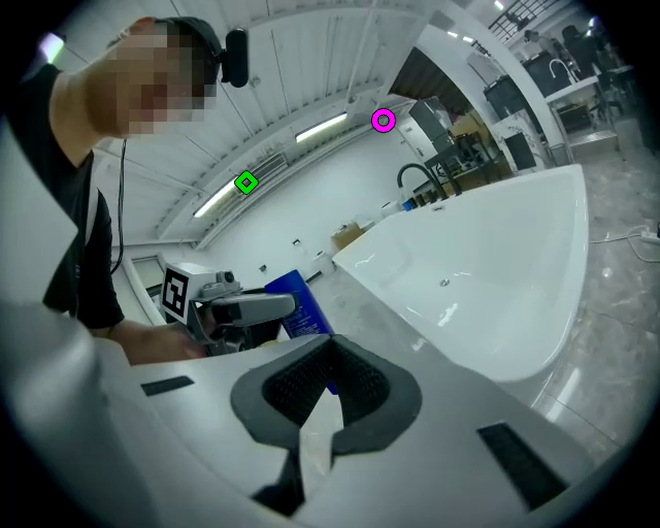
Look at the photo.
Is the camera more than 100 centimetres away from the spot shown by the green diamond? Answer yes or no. yes
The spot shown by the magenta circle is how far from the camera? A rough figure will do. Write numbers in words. three hundred thirty-six centimetres
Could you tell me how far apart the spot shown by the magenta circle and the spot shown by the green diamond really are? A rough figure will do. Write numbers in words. three hundred ninety-eight centimetres
